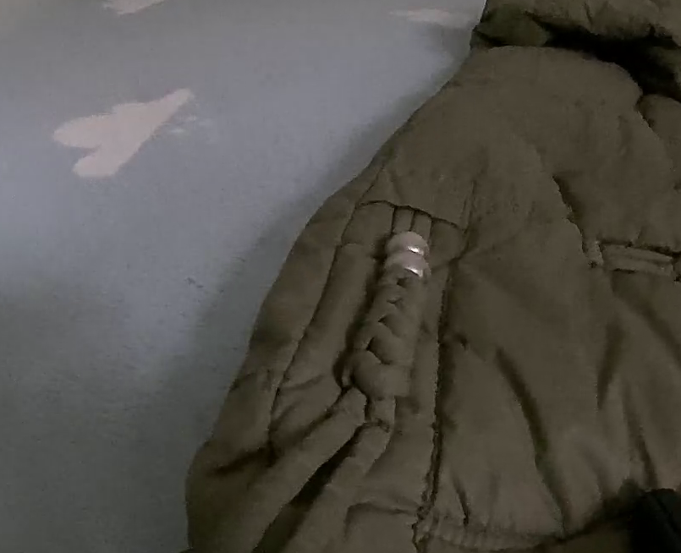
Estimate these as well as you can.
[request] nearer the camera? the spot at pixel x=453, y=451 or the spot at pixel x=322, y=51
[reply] spot at pixel x=453, y=451
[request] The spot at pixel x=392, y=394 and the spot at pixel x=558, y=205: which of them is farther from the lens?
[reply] spot at pixel x=558, y=205
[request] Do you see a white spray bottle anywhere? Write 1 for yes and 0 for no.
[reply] 0
